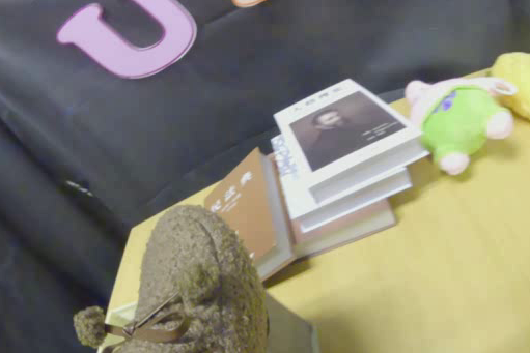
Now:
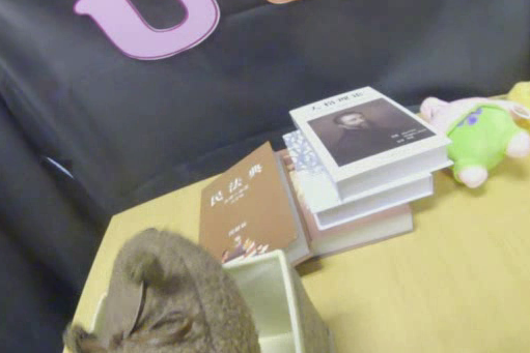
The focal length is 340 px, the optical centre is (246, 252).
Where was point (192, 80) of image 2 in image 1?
[184, 92]
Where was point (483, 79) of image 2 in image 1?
[471, 52]
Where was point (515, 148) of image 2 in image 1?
[495, 129]
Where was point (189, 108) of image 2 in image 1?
[187, 118]
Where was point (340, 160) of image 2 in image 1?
[314, 164]
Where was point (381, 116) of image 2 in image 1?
[356, 111]
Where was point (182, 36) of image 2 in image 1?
[165, 51]
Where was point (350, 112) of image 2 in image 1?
[327, 110]
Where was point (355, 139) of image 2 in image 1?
[329, 140]
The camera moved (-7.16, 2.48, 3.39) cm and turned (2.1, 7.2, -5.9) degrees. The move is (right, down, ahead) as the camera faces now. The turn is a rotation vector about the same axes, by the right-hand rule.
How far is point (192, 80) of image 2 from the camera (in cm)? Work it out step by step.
In image 1: (184, 92)
Lens distortion: too large to triangulate
Estimated depth ≈ 70.0 cm
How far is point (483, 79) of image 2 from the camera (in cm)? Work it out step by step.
In image 1: (471, 52)
Lens distortion: too large to triangulate
Estimated depth ≈ 57.6 cm
